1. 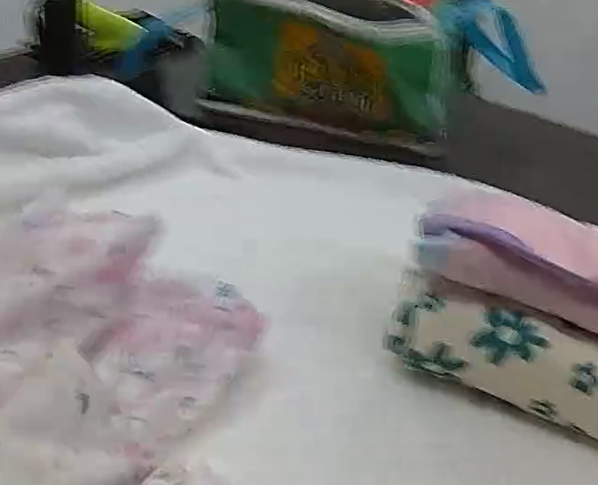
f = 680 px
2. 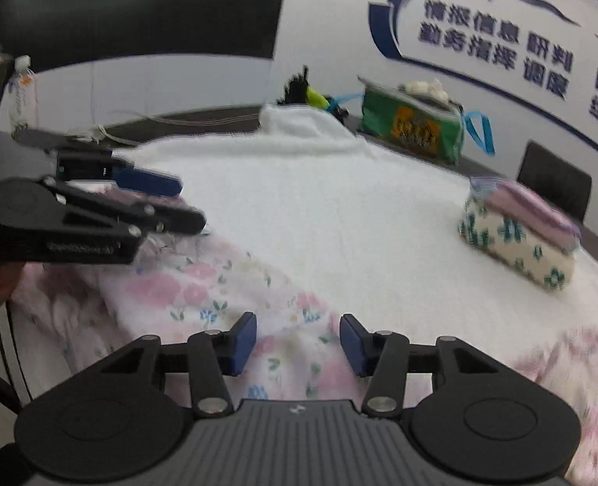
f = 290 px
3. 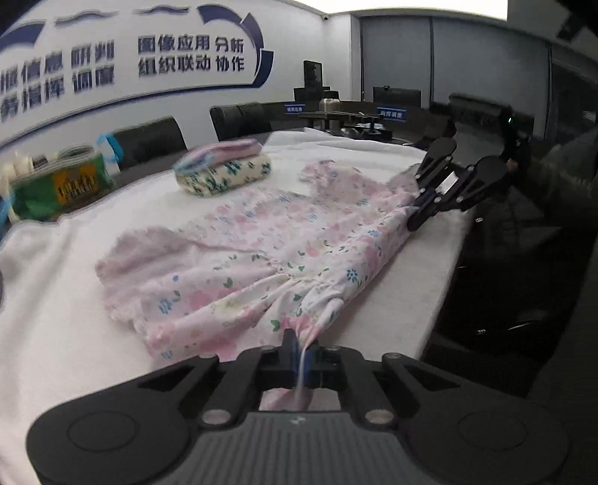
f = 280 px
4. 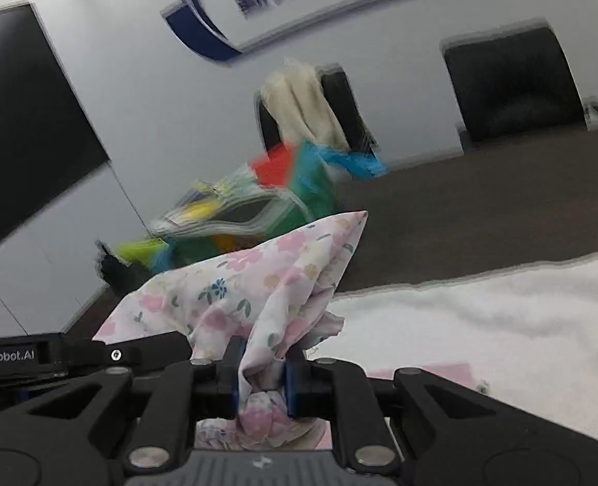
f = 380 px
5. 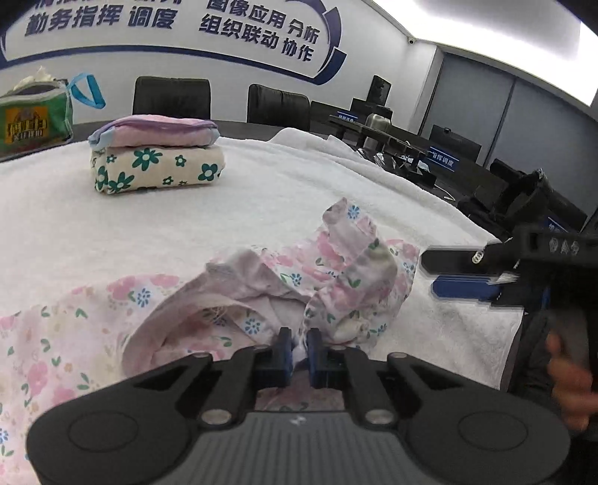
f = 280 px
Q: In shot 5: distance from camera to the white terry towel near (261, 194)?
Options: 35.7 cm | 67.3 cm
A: 35.7 cm
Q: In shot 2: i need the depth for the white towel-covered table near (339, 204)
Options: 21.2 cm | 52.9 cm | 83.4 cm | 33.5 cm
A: 33.5 cm
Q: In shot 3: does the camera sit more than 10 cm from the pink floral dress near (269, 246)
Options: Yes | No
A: Yes
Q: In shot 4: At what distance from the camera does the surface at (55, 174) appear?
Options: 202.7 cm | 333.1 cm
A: 202.7 cm
